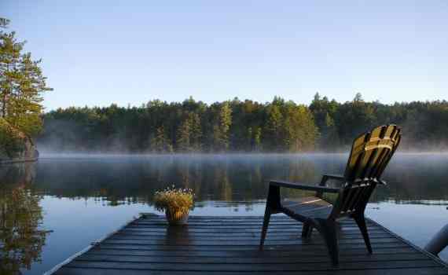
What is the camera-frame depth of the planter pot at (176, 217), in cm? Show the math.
Edge pixels: (165, 216), (188, 217)
Actual size parallel to the image plane ≈ 28.7 cm
Size in pixels = √((188 - 165)² + (217 - 216)²) = 23 px
Focal length ≈ 380 px
Distance = focal length × actual size / size in pixels = 380 × 28.7 / 23 = 474.2 cm
